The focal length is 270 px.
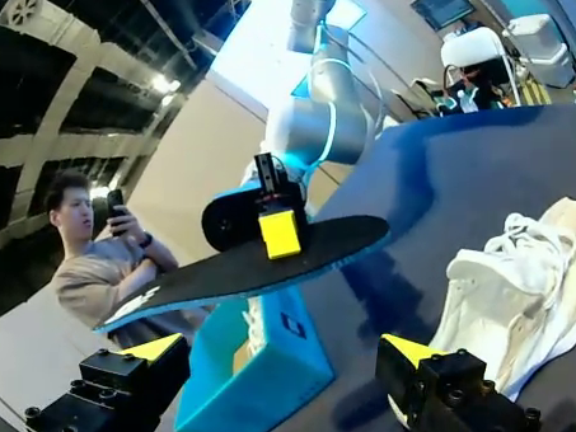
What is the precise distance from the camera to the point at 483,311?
18.2 cm

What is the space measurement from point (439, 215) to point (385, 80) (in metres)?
2.002

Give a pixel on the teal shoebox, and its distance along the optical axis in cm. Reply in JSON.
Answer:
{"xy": [262, 378], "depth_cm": 35.0}

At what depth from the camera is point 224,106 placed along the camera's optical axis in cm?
217.4

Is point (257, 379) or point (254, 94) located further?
point (254, 94)

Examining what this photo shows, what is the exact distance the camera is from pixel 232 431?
0.368 meters

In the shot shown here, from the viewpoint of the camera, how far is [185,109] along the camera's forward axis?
2.174 m

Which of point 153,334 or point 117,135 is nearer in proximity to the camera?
point 153,334

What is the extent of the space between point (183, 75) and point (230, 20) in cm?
155.8

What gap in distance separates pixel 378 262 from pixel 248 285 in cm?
40.6

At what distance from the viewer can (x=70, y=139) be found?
339.5 cm

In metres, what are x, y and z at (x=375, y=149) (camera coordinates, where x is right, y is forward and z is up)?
(0.327, 0.951, 0.253)

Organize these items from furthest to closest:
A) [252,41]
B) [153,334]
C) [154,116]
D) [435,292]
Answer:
[154,116], [252,41], [153,334], [435,292]

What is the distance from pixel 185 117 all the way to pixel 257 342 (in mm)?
2247

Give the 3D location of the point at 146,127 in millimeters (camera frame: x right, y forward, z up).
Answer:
(-3162, 5269, 2058)

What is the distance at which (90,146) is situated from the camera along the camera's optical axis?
4.073 m

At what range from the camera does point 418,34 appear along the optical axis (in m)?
1.870

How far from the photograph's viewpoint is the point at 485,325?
0.181m
